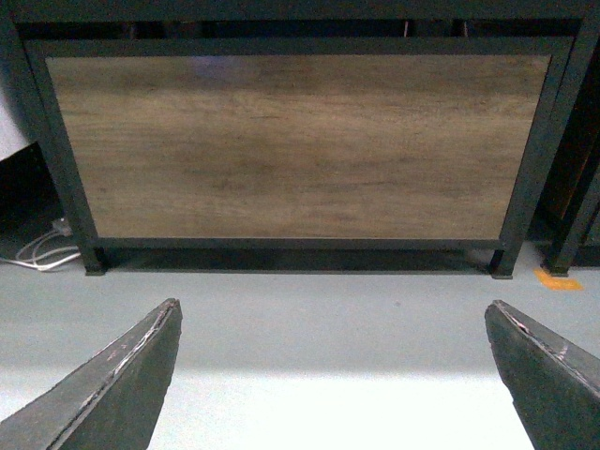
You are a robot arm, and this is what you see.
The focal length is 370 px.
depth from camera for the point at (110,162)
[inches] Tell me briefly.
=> Close to 31.1 in.
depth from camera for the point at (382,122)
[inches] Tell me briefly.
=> Close to 28.9 in.
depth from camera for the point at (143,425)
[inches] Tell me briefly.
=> Close to 3.2 in.
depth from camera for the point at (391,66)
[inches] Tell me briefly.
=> Close to 26.8 in.
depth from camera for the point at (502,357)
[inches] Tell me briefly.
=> Close to 3.6 in.
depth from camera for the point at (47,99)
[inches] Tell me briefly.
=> Close to 28.4 in.
